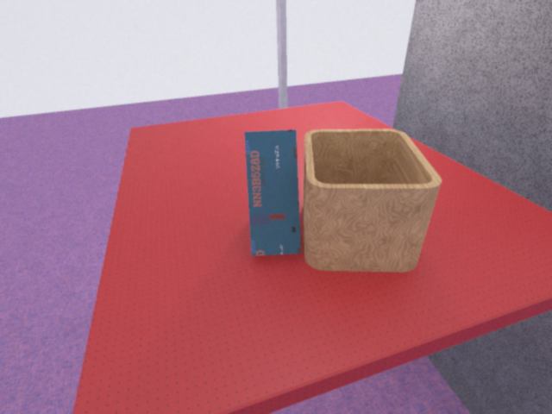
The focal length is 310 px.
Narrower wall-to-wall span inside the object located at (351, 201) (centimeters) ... 12.2
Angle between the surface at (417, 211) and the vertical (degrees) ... 0
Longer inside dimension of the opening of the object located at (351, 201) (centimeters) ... 15.1
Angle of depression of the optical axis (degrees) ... 34
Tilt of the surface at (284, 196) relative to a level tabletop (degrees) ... 64
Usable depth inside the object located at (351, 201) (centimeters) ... 10.7
